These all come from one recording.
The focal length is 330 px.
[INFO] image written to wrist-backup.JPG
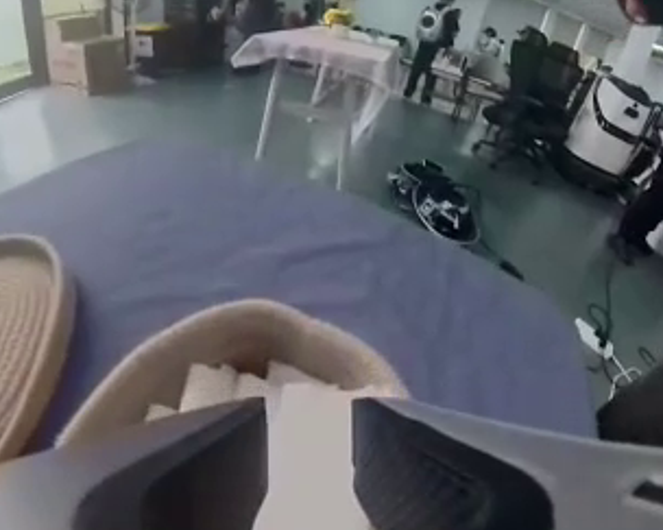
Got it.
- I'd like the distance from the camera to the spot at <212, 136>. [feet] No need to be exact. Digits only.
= 7
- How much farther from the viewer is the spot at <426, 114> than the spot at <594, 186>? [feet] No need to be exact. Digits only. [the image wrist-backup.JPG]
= 2
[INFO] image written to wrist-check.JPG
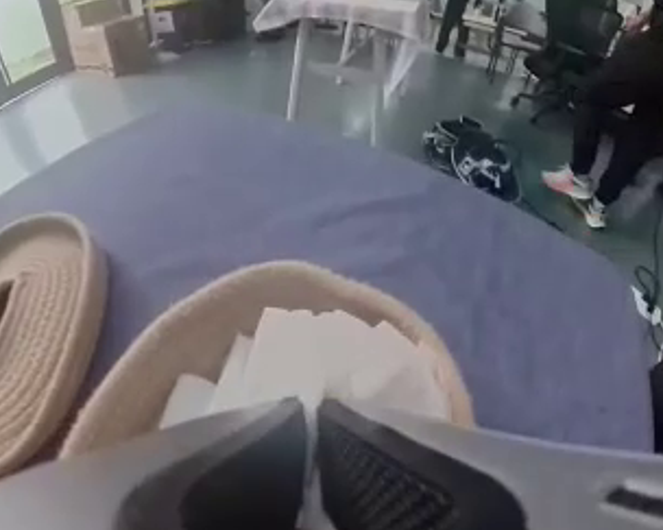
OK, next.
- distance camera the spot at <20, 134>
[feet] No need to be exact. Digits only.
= 6
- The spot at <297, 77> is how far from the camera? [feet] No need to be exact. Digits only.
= 5
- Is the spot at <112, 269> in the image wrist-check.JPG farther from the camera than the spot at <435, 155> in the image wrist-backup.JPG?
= no
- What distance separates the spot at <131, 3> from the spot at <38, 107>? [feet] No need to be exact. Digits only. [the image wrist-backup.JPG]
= 5
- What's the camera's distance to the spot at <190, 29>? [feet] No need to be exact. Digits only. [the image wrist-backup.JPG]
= 10
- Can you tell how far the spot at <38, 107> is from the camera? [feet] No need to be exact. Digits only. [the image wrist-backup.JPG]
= 7
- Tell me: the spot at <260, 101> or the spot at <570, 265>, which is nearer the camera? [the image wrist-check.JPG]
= spot at <570, 265>
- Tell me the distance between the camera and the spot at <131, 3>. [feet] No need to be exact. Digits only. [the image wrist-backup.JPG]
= 8
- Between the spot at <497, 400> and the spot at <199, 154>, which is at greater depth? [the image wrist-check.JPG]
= spot at <199, 154>
